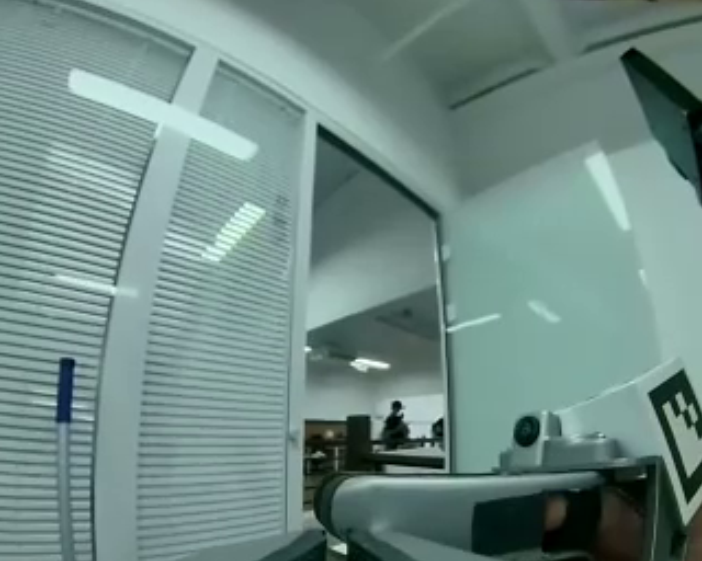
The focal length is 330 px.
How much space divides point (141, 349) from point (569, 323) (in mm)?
1597

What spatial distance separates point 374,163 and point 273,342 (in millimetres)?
1090

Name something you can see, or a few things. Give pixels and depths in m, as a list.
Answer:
- handle (64,474): 0.462 m

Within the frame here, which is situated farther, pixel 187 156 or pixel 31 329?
pixel 187 156

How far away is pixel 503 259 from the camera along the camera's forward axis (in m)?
1.644

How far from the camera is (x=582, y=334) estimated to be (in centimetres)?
128.7

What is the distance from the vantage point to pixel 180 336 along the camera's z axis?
753mm

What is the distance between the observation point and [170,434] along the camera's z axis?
2.116 feet

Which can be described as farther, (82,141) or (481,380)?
(481,380)

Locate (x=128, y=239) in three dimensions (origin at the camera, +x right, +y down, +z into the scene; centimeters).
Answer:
(-53.8, -12.3, 73.3)

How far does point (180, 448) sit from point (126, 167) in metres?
0.749

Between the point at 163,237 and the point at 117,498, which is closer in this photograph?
the point at 117,498

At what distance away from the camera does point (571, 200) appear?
1480 mm

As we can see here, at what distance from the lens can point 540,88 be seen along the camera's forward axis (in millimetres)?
2266

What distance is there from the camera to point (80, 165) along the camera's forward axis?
0.711 meters

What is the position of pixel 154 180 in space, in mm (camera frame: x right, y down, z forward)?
(-520, -292, 833)

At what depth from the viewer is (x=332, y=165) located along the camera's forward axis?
1713 mm

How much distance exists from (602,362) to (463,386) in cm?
65.7
